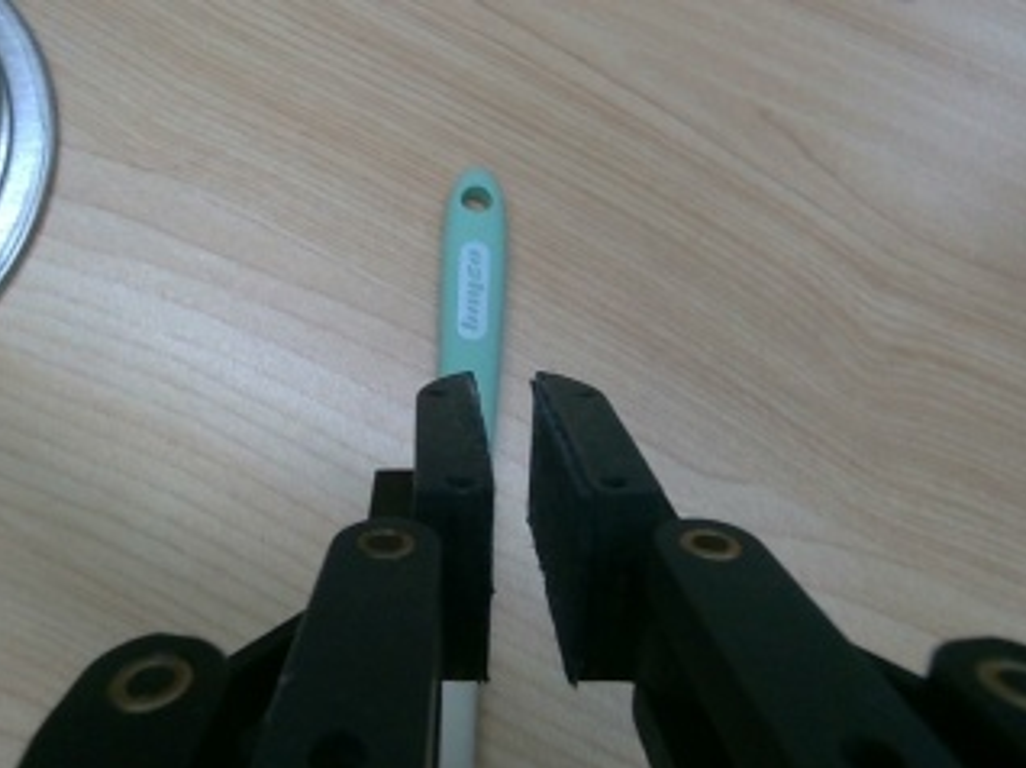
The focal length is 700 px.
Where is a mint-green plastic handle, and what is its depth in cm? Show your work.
Pixel: (475, 208)
Edge pixels: (440, 304), (504, 304)
Apparent size = 504 - 440 = 64 px
Actual size ~ 1.5 cm
Distance = focal length * actual size / apparent size = 700 * 1.5 / 64 = 16.4 cm
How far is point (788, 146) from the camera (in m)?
0.186
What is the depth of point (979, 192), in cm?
18.5
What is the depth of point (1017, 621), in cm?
15.7
